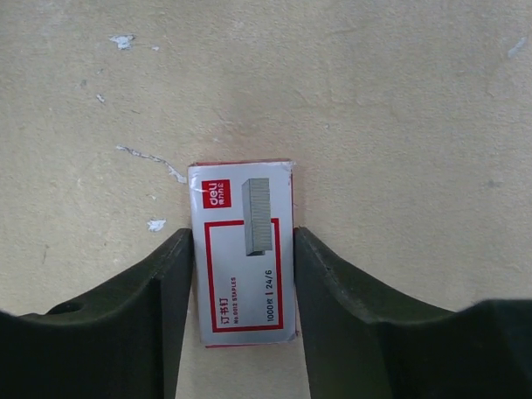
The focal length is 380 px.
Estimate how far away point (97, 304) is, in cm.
7.4
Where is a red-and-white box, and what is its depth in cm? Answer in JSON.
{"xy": [243, 189], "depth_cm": 13.5}
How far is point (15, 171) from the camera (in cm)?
14.9
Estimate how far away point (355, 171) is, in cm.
15.1
